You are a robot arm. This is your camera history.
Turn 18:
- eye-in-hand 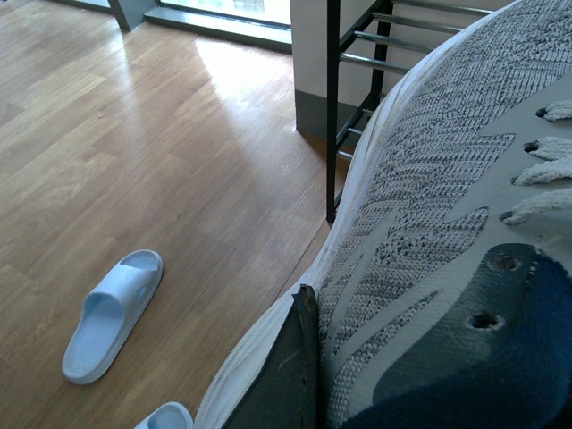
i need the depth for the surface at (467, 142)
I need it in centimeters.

9.4

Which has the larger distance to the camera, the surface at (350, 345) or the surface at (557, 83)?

surface at (557, 83)

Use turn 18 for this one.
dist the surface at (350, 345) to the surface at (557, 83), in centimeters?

9.0

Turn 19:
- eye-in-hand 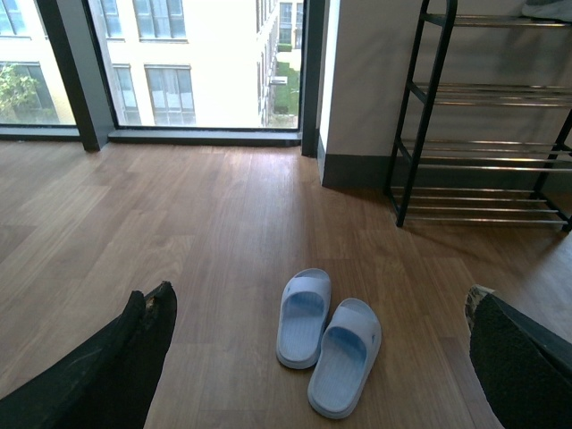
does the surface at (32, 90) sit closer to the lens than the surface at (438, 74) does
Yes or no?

no

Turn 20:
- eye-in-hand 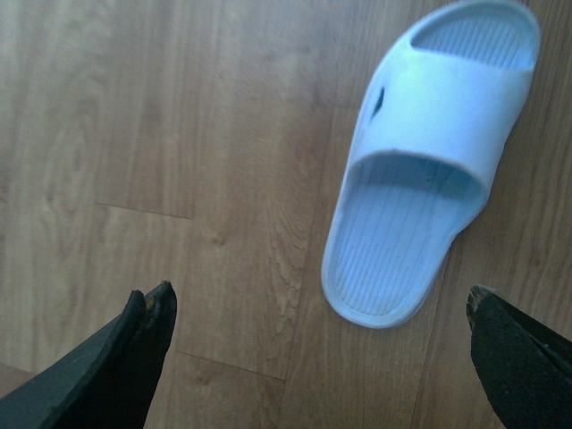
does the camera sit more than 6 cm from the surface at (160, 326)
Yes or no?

yes

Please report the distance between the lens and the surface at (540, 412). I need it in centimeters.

7.3

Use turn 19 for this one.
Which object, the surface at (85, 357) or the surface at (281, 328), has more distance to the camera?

surface at (281, 328)

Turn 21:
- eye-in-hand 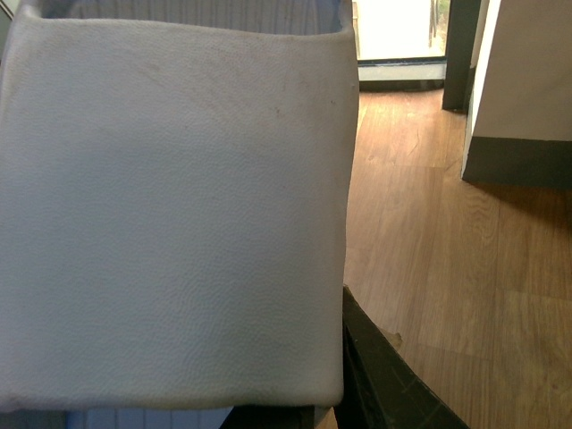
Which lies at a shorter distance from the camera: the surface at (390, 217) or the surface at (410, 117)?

surface at (390, 217)

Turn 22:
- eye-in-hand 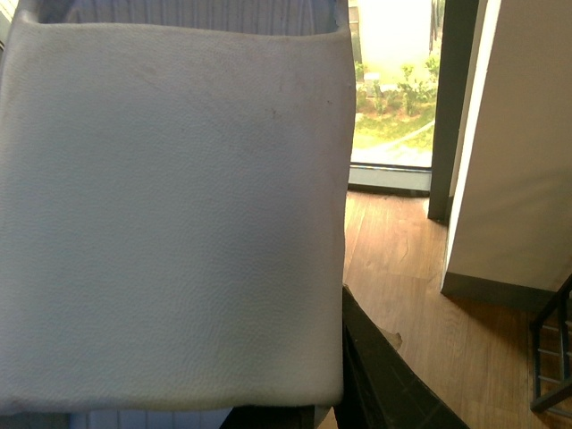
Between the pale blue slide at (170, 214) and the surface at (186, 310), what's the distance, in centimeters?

1.7

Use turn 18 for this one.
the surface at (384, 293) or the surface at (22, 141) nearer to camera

surface at (384, 293)

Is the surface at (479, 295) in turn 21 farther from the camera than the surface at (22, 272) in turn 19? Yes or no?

no

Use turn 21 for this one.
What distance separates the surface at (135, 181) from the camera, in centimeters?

6.2

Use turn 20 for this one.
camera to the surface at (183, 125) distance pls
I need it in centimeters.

31.1

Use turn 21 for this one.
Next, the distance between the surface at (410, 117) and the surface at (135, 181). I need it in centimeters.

90.0

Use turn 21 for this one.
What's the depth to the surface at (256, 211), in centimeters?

6.3

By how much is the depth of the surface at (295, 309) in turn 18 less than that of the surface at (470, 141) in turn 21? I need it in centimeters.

55.5

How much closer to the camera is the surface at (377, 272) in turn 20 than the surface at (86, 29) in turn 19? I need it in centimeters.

107.5

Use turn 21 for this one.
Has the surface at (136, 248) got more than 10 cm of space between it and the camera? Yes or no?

no

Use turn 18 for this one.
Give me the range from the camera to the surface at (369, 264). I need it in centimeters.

8.3

